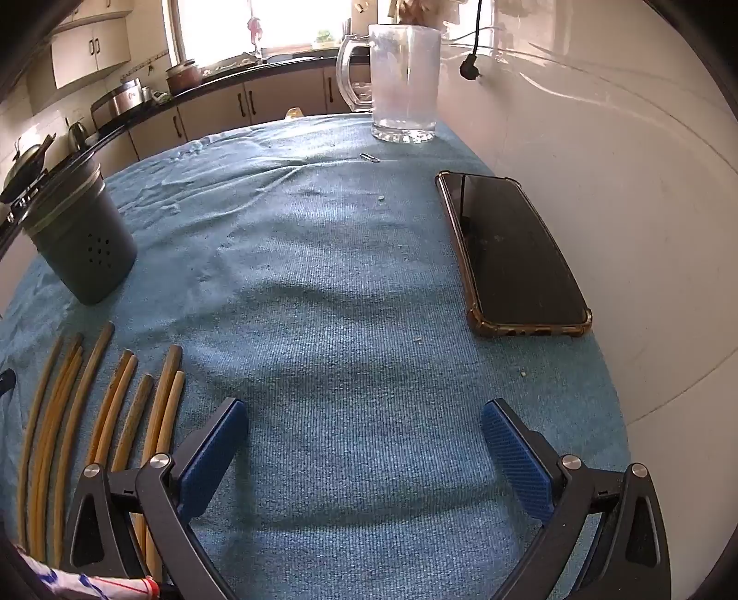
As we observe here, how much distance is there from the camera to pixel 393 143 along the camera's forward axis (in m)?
0.277

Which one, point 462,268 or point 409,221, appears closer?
point 462,268

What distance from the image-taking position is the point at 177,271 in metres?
0.165

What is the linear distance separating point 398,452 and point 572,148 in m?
0.358

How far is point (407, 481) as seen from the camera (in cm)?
9.5

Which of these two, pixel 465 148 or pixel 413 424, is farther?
pixel 465 148

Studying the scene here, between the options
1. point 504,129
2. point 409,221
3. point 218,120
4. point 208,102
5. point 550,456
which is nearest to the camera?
point 550,456

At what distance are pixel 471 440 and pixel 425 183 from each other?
8.00 inches

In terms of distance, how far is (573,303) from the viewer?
13.1 cm

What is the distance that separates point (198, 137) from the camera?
3.382 feet

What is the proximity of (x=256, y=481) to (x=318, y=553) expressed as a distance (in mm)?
38

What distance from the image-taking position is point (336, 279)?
15.5cm

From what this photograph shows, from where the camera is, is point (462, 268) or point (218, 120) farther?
point (218, 120)

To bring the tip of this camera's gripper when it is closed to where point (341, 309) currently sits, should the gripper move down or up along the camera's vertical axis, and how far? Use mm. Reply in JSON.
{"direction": "up", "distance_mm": 41}

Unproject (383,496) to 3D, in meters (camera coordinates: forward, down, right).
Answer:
(0.092, 0.067, 0.007)

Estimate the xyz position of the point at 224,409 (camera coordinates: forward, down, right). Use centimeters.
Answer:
(9.4, 3.4, -5.3)

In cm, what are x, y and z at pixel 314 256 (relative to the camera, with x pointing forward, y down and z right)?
(16.6, -3.7, -3.0)

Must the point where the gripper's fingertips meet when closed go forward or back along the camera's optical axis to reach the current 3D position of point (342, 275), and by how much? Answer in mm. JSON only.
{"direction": "forward", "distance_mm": 27}

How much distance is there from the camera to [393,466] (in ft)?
0.325

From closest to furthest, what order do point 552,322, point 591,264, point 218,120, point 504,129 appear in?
point 552,322, point 591,264, point 504,129, point 218,120

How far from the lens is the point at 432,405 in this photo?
4.47 inches

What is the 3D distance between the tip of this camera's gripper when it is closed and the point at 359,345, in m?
0.024

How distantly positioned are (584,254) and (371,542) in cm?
33.6

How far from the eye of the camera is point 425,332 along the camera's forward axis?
0.135 m

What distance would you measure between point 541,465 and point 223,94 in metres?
1.527

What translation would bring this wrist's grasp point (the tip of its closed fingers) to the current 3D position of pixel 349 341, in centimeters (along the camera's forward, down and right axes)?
(0.3, -2.6, -0.8)

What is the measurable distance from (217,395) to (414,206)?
0.178 meters
